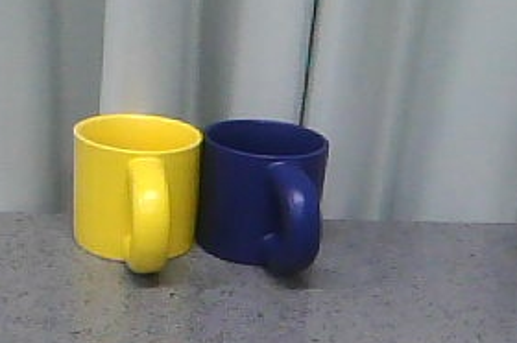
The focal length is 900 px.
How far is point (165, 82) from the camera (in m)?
0.657
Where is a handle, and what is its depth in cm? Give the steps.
Position in the image: (148, 251)
Edge pixels: (147, 272), (149, 157)
Apparent size = √((149 − 147)² + (272 − 157)²) = 115 px
Actual size ≈ 7.4 cm
Distance = focal length × actual size / apparent size = 900 × 7.4 / 115 = 57.9 cm
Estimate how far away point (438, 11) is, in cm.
66.8
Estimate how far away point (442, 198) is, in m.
0.727
